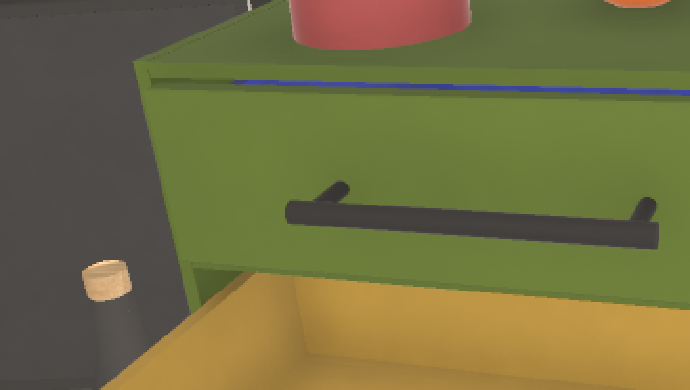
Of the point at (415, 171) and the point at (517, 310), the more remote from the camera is the point at (517, 310).
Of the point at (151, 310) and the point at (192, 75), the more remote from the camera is the point at (151, 310).
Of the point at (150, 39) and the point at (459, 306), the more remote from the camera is the point at (150, 39).
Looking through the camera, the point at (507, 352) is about 59.6 cm away.
